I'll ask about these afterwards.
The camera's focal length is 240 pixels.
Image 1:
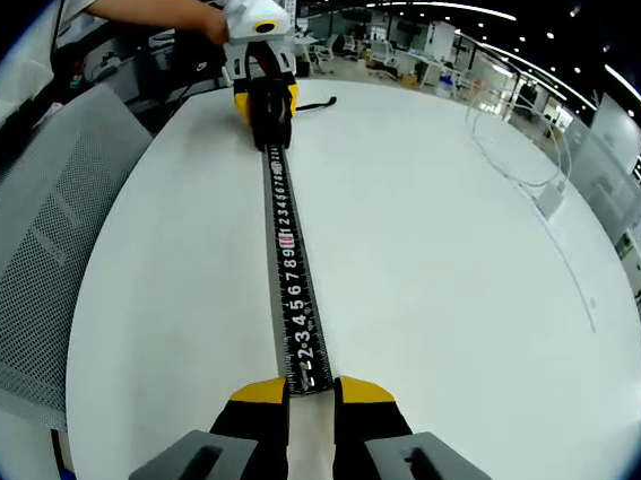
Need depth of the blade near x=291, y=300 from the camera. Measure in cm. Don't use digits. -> Fourteen centimetres
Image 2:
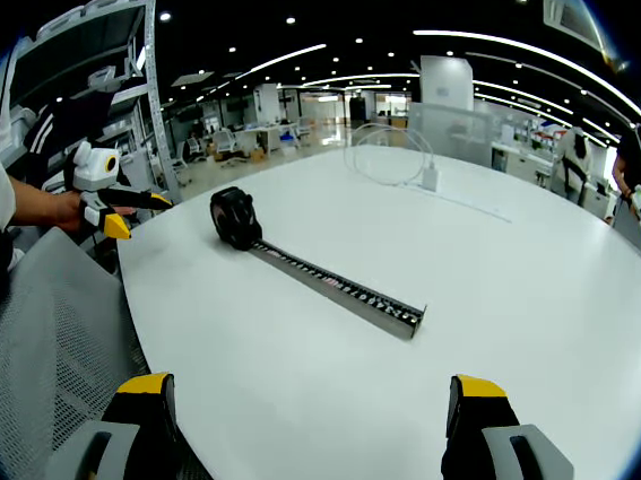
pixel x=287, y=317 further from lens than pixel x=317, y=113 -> No
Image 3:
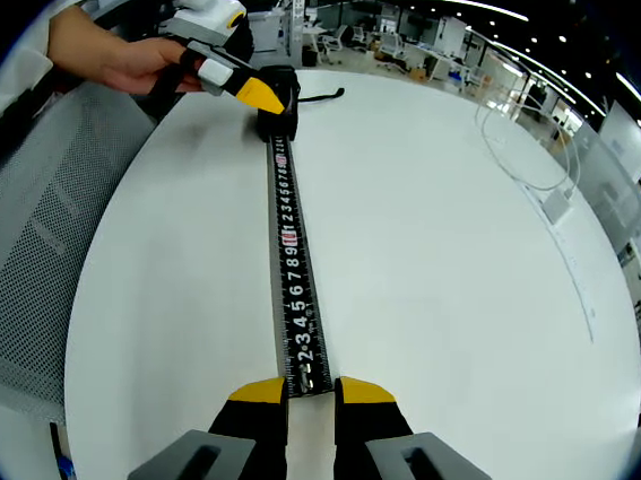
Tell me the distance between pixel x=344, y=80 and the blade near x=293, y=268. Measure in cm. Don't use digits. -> Forty-eight centimetres
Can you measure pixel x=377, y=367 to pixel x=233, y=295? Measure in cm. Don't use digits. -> Ten centimetres
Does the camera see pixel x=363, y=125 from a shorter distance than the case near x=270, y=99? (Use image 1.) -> No
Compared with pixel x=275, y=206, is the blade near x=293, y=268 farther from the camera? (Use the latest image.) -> No
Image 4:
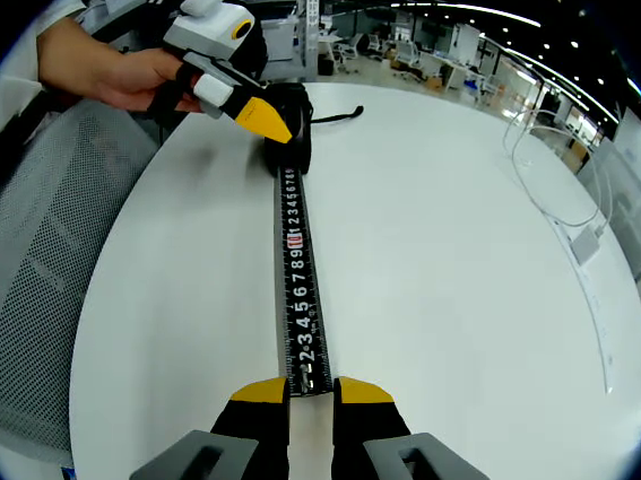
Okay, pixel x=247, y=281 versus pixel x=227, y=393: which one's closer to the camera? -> Pixel x=227, y=393
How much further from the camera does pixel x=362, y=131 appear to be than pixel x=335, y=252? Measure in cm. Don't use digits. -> Thirteen centimetres
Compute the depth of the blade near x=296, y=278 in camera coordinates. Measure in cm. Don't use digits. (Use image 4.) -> Fifteen centimetres
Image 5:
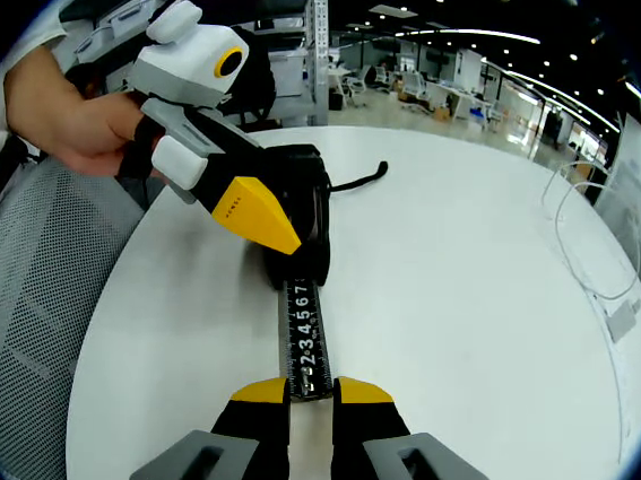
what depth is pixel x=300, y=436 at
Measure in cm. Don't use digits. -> Ten centimetres
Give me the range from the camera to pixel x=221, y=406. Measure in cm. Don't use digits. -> Eleven centimetres
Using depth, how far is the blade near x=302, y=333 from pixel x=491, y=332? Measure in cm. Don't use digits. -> Fifteen centimetres
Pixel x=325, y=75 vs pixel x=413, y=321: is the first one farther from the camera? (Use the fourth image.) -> Yes
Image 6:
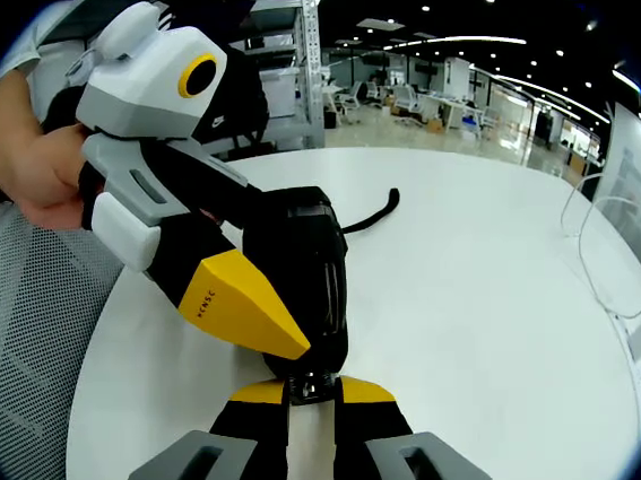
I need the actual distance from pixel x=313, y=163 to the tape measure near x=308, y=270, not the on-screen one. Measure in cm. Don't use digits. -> Thirty-one centimetres
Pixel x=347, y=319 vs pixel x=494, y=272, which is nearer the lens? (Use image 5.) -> Pixel x=347, y=319
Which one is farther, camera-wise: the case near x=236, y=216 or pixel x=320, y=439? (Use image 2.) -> The case near x=236, y=216
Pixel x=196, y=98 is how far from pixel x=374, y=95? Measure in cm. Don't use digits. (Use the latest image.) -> Five hundred twenty-two centimetres
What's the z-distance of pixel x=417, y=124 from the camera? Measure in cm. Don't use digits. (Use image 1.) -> Thirty-seven centimetres
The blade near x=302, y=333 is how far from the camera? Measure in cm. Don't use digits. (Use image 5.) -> Twelve centimetres
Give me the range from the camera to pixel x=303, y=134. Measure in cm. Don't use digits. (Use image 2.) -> Four hundred eighty-seven centimetres
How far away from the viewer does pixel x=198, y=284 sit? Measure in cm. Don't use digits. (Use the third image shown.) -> Fifteen centimetres
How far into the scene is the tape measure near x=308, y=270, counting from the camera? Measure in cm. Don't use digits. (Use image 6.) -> Ten centimetres
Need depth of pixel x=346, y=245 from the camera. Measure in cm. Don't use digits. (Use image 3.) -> Eighteen centimetres
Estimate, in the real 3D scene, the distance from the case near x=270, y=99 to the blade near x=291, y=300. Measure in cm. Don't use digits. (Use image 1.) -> Twenty-two centimetres
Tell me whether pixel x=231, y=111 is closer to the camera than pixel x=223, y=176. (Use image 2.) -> No
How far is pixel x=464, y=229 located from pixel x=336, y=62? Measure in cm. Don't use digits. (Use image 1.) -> Four hundred eighty-three centimetres
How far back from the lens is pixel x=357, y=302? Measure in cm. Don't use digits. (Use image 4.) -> Fifteen centimetres
